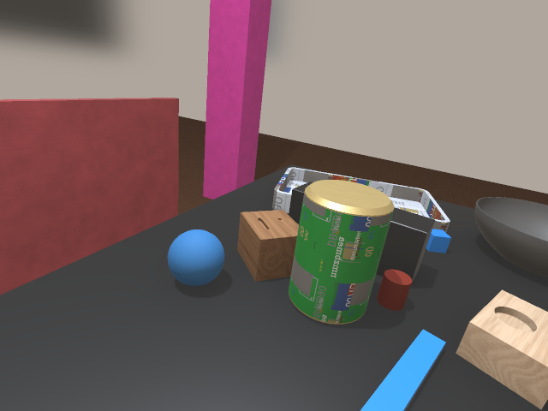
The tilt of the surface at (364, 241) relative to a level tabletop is 90°.
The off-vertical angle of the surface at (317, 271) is 0°.
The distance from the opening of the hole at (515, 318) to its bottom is 0.7 cm.
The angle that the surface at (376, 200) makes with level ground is 0°.
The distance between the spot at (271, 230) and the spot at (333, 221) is 9.6 cm.
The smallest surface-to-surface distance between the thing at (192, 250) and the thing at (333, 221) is 6.4 cm.
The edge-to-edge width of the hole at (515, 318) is 2.9 cm.
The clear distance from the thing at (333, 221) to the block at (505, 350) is 7.6 cm.
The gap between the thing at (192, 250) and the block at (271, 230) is 3.0 cm.
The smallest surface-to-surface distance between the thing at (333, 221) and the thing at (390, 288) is 1.5 cm.
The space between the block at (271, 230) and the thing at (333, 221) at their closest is 0.6 cm.
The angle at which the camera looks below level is 22°.
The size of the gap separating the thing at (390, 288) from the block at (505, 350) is 5.5 cm.
